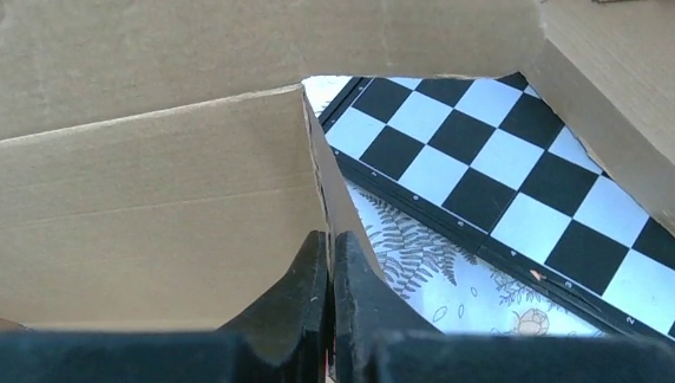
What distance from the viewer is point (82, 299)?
0.26m

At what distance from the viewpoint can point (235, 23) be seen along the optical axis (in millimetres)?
103

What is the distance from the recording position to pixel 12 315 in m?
0.30

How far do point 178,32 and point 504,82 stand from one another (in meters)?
0.31

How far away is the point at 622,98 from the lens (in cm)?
28.7

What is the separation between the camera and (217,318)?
0.906ft

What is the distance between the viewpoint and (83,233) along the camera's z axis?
0.619 ft

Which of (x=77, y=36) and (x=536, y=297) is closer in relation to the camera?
(x=77, y=36)

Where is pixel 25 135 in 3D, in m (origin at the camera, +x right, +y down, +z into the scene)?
(-0.084, -0.015, 0.135)

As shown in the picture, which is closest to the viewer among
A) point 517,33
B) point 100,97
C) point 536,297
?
point 517,33

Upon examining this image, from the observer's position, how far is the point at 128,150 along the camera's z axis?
141mm

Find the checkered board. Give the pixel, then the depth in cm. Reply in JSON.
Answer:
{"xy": [537, 199], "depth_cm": 32.5}

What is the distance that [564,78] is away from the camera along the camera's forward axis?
1.045ft

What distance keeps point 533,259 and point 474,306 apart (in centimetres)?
4.7

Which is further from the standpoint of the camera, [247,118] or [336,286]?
[247,118]

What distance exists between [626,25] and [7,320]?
1.357ft

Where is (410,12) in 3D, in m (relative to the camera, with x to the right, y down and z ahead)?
(0.014, -0.034, 0.097)

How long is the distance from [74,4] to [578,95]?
0.29m
